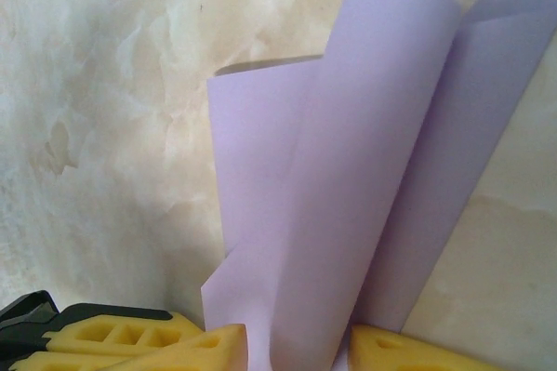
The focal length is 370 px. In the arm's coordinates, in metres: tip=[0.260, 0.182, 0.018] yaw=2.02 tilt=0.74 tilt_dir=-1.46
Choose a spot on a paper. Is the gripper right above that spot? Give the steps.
Paper: pixel (314, 136)
Spot straight below the gripper: (300, 343)
Error right in the image ≈ 0.006 m
Error up in the image ≈ 0.052 m
Image right, in the arm's axes = (cos(yaw), sin(yaw)) = (cos(2.02), sin(2.02)) = (-0.434, 0.901)
Image up, in the arm's axes = (-sin(yaw), cos(yaw)) = (-0.901, -0.434)
Move = error right * image right + error up * image up = 0.006 * (-0.434, 0.901) + 0.052 * (-0.901, -0.434) = (-0.049, -0.017) m
Target = tip + move = (0.260, 0.182) + (-0.049, -0.017) = (0.211, 0.165) m
Length of the move = sqrt((-0.049)^2 + (-0.017)^2) = 0.052 m
Lined up (within 0.02 m)? 0.052 >= 0.02, so no
